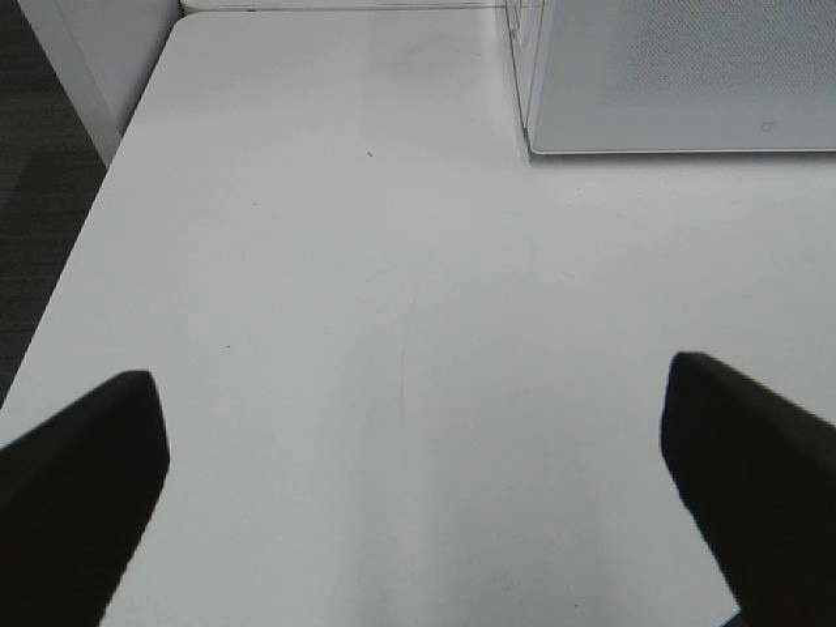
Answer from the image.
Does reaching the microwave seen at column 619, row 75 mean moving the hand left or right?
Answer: right
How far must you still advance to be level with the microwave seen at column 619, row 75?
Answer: 37.4 centimeters
